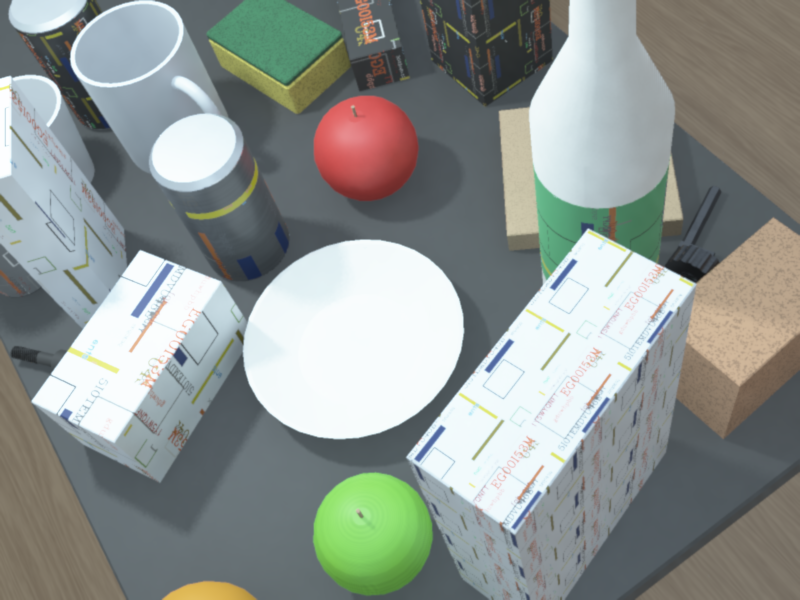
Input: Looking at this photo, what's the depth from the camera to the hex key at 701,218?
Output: Approximately 66.3 centimetres
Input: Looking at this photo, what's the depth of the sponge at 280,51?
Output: Approximately 77.7 centimetres
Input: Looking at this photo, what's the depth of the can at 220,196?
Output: Approximately 62.4 centimetres
